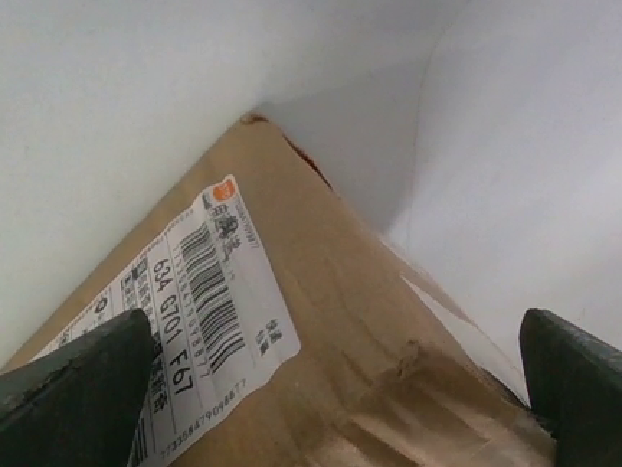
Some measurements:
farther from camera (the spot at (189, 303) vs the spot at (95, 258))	The spot at (95, 258).
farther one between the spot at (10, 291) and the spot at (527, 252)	The spot at (527, 252).
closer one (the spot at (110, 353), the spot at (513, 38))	The spot at (110, 353).
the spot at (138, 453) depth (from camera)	12.8 cm.
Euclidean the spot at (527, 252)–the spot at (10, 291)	23.6 cm.
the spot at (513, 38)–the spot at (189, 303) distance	15.6 cm.
